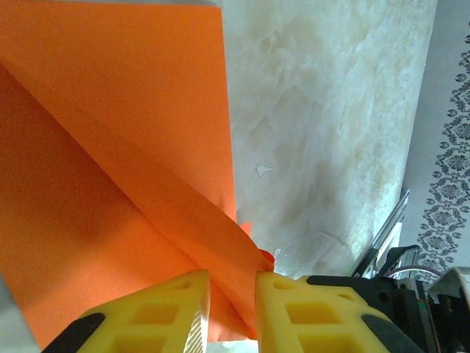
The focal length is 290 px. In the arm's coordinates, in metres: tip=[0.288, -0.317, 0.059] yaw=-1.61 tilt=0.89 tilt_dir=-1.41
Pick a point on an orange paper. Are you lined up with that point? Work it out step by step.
Orange paper: pixel (114, 109)
Spot straight below the gripper: (159, 244)
Error right in the picture: about -0.011 m
Error up in the picture: about 0.054 m
Picture right, in the arm's axes = (cos(yaw), sin(yaw)) = (cos(-1.61), sin(-1.61)) = (-0.039, -0.999)
Picture up, in the arm's axes = (-sin(yaw), cos(yaw)) = (0.999, -0.039)
Move = error right * picture right + error up * picture up = -0.011 * (-0.039, -0.999) + 0.054 * (0.999, -0.039) = (0.054, 0.009) m
New position = tip + move = (0.288, -0.317) + (0.054, 0.009) = (0.342, -0.308) m
Distance to move = sqrt(0.054^2 + 0.009^2) = 0.055 m
Lined up (within 0.02 m)? 0.055 >= 0.02, so no
